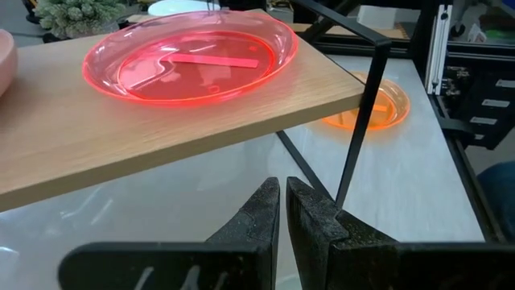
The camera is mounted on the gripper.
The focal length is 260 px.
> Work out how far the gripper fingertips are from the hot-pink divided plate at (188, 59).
15.1 centimeters
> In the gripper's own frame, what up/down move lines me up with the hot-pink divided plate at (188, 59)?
up 5.1 centimeters
